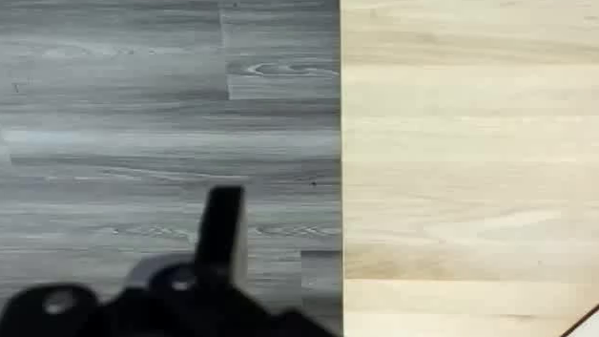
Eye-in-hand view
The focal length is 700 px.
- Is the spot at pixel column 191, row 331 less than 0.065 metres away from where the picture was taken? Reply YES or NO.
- NO
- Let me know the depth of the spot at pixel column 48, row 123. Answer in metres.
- Roughly 1.587 metres.
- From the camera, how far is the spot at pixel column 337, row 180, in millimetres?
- About 1644 millimetres.
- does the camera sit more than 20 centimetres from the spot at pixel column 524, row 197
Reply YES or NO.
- YES
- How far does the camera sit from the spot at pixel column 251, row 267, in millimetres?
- I'd estimate 1841 millimetres.
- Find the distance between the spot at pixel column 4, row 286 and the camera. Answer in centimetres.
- Around 194.1 centimetres.
